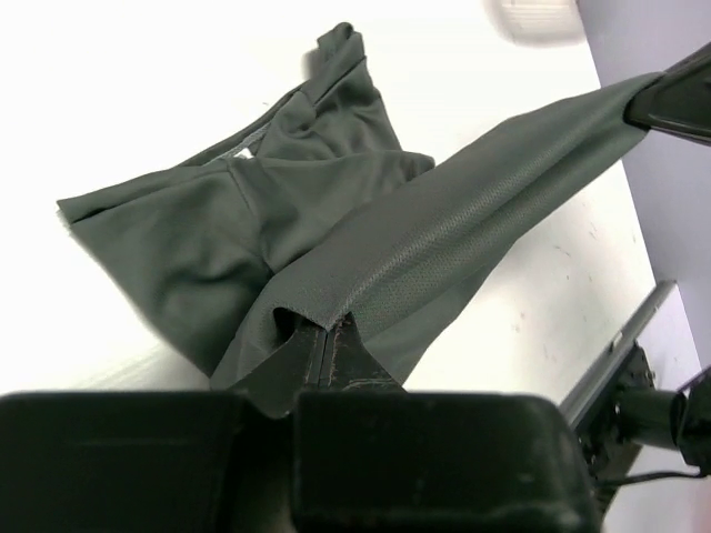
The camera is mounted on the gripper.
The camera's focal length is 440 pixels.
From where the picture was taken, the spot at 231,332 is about 237 mm away.
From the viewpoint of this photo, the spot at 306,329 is 121 mm away.
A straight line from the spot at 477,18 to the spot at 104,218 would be 395 mm long.
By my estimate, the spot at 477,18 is 424 mm from the camera.
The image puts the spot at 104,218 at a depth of 207 mm.
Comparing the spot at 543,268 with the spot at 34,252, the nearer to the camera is the spot at 34,252.
